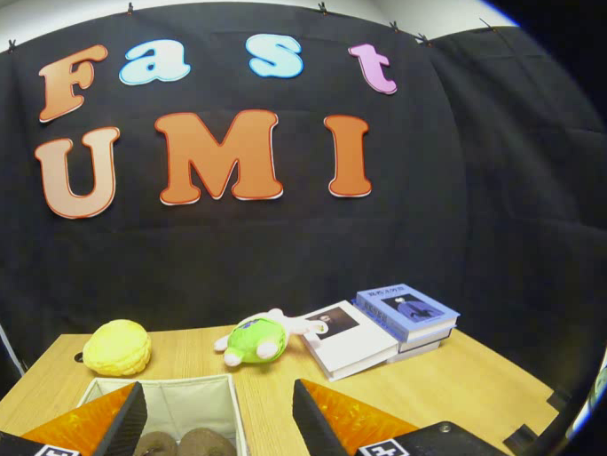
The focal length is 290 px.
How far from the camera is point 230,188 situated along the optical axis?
0.83m

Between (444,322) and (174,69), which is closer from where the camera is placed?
(444,322)

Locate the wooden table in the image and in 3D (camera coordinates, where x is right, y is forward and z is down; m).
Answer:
[423,396], at (0.265, 0.441, 0.346)

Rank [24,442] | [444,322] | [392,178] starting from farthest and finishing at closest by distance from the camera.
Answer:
1. [392,178]
2. [444,322]
3. [24,442]

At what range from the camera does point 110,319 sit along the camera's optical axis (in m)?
0.74

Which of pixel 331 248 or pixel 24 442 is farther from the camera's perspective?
pixel 331 248

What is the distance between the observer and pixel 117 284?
74.8cm

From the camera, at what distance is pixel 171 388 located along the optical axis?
0.28 meters

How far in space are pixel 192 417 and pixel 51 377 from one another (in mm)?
473

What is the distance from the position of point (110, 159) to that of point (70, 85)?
15.60 inches

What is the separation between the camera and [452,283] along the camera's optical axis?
110.2 cm

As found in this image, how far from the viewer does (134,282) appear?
764 millimetres

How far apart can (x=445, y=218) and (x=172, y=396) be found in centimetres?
112.2

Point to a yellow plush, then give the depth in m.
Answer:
[118, 348], 0.460 m

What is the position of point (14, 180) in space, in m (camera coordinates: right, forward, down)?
(-0.924, 0.603, -0.242)

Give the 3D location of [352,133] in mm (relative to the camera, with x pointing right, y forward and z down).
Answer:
(183, 935, -362)

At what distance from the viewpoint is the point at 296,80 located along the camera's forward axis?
34.04 inches

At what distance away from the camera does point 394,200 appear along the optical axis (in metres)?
1.00

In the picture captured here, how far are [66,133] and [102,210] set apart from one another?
34.0 cm

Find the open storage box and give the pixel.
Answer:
[236,433]
